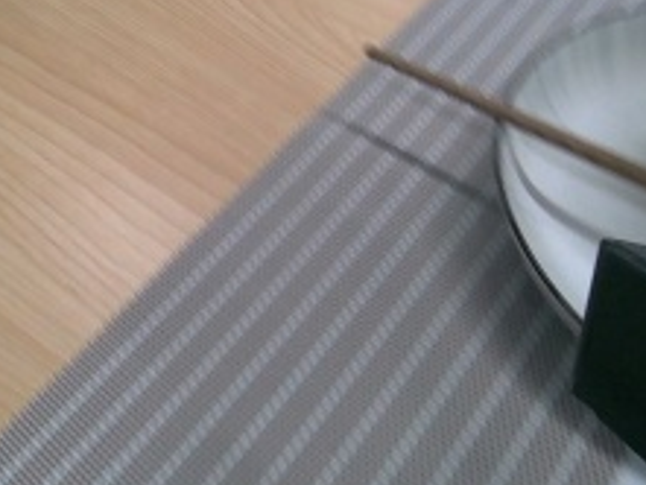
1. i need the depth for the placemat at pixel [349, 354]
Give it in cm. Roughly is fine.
22 cm.
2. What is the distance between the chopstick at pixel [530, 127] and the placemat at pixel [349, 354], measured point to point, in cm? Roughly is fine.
10 cm.
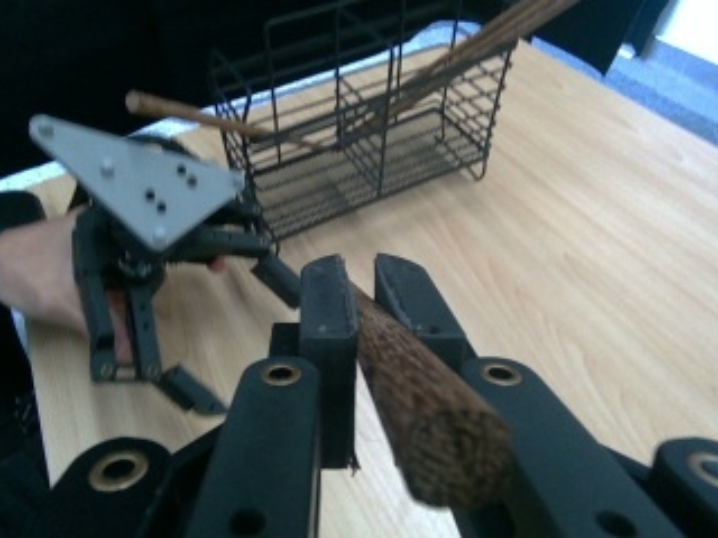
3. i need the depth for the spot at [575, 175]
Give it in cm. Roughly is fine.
45 cm.
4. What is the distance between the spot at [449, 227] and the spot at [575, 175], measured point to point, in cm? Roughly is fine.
13 cm.
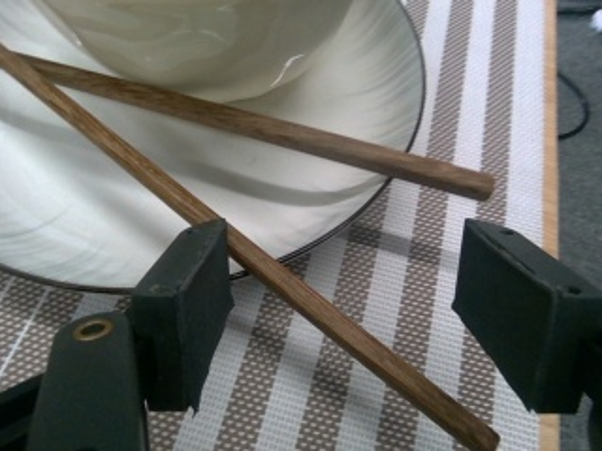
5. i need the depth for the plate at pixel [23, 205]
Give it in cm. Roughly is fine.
13 cm.
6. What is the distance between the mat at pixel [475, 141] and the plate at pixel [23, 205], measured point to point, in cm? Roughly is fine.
17 cm.
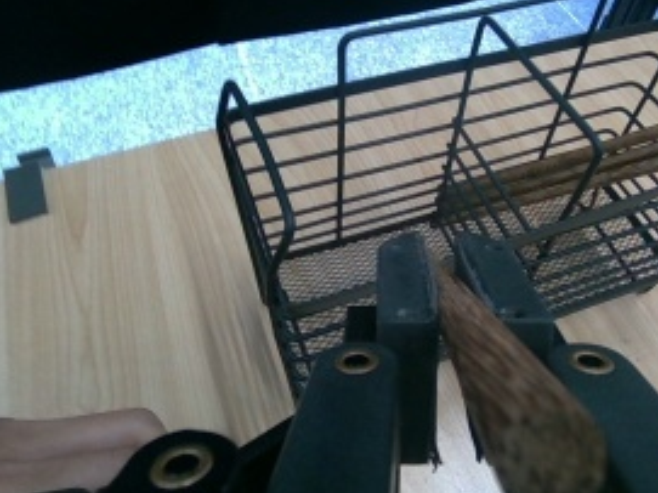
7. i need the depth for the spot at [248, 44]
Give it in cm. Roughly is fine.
144 cm.
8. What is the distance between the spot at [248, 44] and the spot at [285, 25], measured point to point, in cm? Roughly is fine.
26 cm.
